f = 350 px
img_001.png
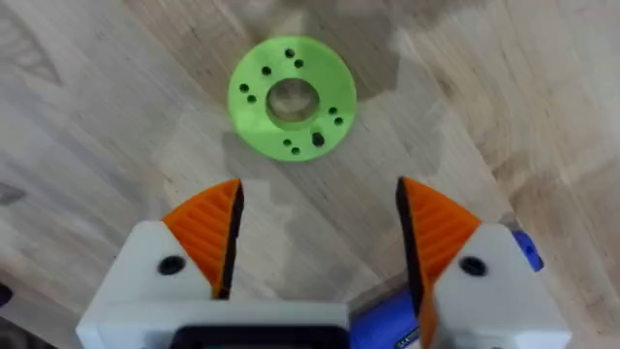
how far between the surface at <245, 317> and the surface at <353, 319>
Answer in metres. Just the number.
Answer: 0.281
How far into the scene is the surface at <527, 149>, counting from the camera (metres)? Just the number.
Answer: 0.290
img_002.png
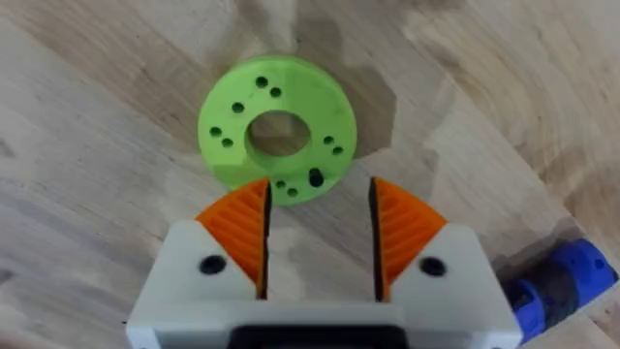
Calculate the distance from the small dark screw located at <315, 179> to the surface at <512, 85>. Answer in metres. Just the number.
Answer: 0.129
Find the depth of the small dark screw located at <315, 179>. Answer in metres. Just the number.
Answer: 0.203
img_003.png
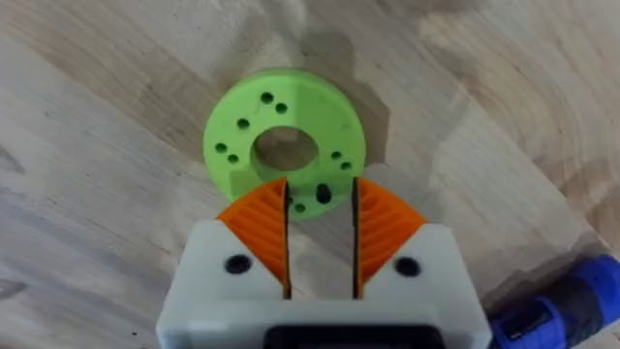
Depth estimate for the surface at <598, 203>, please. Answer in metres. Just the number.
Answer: 0.236
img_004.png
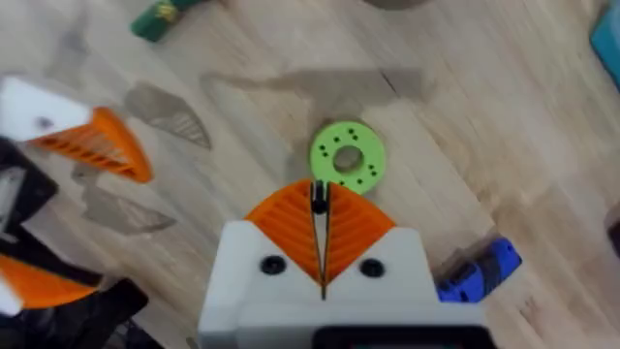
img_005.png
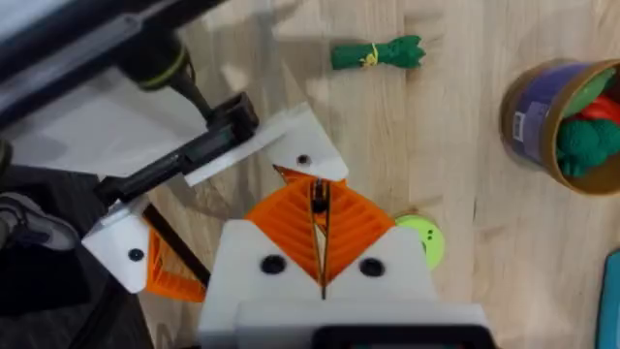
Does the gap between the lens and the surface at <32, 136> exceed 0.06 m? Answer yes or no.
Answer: Yes
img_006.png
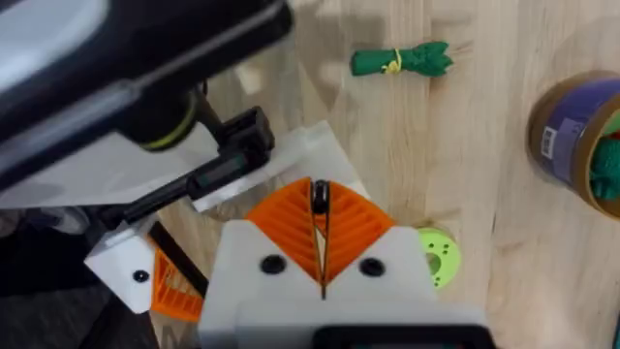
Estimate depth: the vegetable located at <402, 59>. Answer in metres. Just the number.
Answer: 0.348
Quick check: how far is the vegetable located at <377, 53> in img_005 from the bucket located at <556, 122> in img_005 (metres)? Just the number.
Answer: 0.184
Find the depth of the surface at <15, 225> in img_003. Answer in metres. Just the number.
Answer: 0.236
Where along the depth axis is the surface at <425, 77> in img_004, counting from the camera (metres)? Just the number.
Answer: 0.415
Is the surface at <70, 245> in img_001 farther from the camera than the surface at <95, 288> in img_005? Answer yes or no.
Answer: No
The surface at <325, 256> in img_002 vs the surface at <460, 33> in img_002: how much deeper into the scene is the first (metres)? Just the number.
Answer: 0.074
